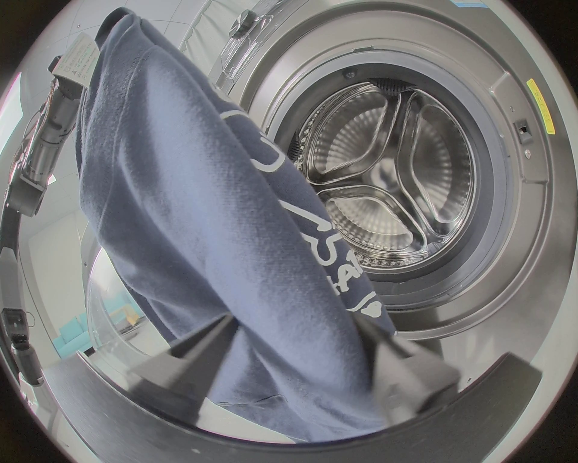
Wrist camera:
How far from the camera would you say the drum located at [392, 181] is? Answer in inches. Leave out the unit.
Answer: 14.4
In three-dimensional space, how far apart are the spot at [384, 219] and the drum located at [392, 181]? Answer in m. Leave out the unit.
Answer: 0.119
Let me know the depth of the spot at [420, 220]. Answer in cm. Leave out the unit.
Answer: 36.3
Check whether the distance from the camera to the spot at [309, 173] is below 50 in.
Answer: yes
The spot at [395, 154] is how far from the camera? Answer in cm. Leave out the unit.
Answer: 33.4
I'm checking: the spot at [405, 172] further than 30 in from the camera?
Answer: no
